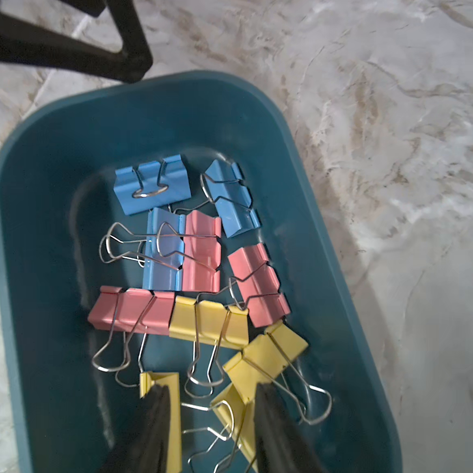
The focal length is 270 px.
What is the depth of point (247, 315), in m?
0.191
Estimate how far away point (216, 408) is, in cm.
17.7
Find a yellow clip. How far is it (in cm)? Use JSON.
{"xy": [211, 310], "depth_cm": 18.5}
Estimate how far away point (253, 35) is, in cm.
25.1
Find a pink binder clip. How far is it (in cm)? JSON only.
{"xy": [200, 275], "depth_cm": 18.8}
